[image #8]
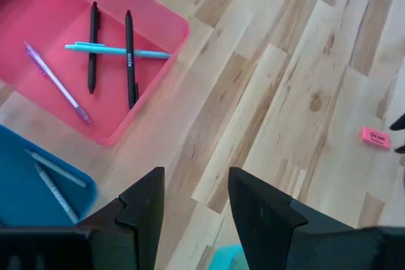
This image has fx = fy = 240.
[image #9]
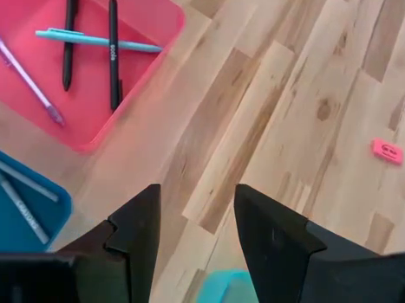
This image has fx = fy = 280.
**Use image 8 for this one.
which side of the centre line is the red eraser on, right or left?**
Right.

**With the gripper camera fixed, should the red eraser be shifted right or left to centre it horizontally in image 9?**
Left.

